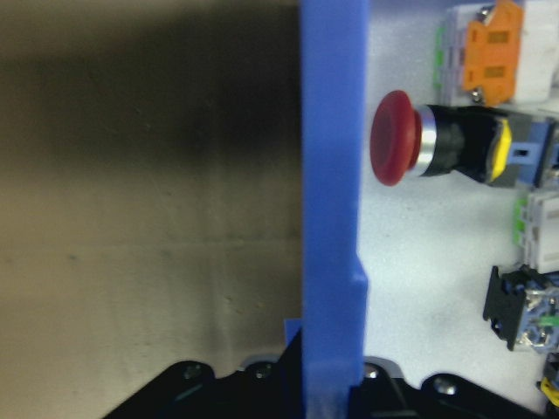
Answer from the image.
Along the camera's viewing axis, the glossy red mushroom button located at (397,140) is 0.19 m out.
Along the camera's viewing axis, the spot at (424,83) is 0.23 m out.
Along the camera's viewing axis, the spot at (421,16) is 0.22 m out.
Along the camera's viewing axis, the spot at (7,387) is 0.29 m out.
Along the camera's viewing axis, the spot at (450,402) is 0.10 m out.
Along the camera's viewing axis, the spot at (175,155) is 0.25 m out.
